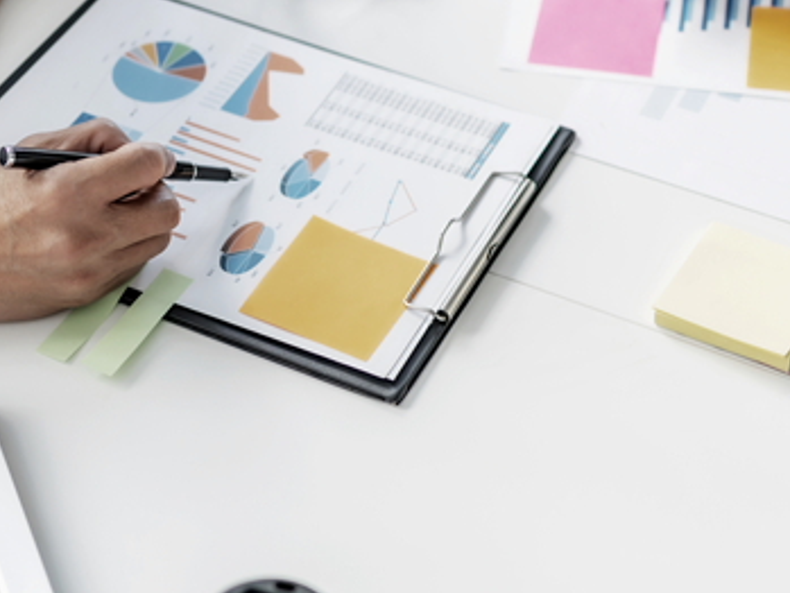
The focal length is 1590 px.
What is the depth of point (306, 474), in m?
0.740
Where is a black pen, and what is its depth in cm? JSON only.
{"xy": [71, 157], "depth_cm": 79.8}
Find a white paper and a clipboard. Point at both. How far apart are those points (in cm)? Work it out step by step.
White paper: pixel (270, 139), depth ≈ 86.8 cm
Clipboard: pixel (413, 299), depth ≈ 79.5 cm
Gap in the image plane ≈ 11.5 cm
Depth gap = 86.8 − 79.5 = 7.3 cm
Straight-line distance = √(gap in the image plane² + depth gap²) = √(11.5² + 7.3²) = 13.6 cm
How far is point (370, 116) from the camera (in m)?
0.881
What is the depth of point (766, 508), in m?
0.726
